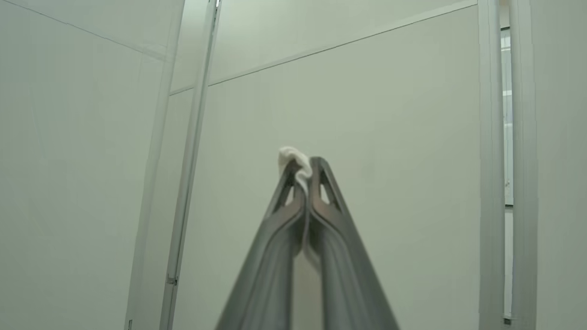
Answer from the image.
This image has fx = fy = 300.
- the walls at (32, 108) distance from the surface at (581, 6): 109 cm.
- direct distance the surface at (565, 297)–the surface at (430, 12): 53 cm.
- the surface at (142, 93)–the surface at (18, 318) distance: 60 cm.
